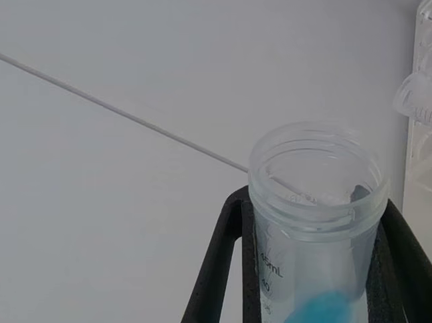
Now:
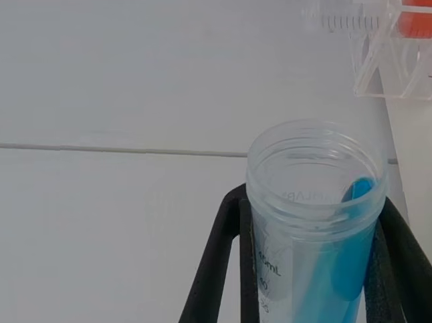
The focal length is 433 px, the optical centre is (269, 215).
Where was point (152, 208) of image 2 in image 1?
[175, 202]
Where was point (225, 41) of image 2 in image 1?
[285, 70]
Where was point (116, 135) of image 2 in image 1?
[162, 117]
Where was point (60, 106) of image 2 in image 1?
[117, 65]
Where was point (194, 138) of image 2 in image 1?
[234, 150]
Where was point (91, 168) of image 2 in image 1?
[129, 139]
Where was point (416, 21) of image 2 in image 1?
out of view
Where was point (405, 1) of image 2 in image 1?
out of view
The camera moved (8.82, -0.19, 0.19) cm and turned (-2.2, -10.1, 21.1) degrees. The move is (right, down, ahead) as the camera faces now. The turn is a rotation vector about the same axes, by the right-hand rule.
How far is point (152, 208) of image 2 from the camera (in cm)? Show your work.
In image 1: (175, 202)
Lens distortion: small
With the camera's turn undone = (175, 202) rotated by (2.2, 10.1, -21.1) degrees = (250, 206)
Parallax in x = 250 - 152 = 98 px
Pixels from centre = 250 - 269 = -19 px
Depth = (focal length * move right - pixels from centre * move ahead) / parallax = (433 * 8.82 - (-19) * 0.19) / 98 = (3819.06 - (-3.61)) / 98 = 3822.67 / 98 = 39.0 cm
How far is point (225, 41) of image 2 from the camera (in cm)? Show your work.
In image 1: (285, 70)
Lens distortion: small
With the camera's turn undone = (285, 70) rotated by (2.2, 10.1, -21.1) degrees = (303, 40)
Parallax in x = 303 - 225 = 78 px
Pixels from centre = 303 - 269 = 34 px
Depth = (focal length * move right - pixels from centre * move ahead) / parallax = (433 * 8.82 - 34 * 0.19) / 78 = (3819.06 - 6.46) / 78 = 3812.6 / 78 = 48.9 cm
